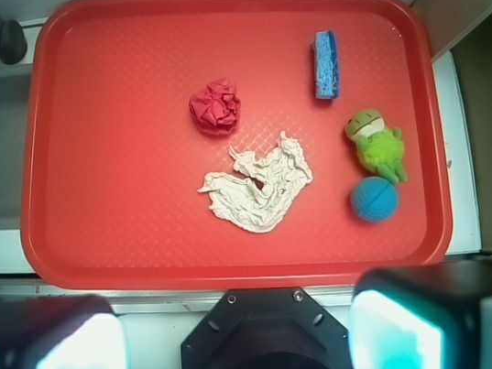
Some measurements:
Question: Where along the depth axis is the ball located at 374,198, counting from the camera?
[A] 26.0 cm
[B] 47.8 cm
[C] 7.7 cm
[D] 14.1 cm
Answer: A

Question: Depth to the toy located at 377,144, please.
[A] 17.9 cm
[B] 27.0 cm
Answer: B

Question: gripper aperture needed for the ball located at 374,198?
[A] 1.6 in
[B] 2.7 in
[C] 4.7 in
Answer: A

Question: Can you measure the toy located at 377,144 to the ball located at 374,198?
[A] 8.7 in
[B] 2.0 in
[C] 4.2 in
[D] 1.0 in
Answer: B

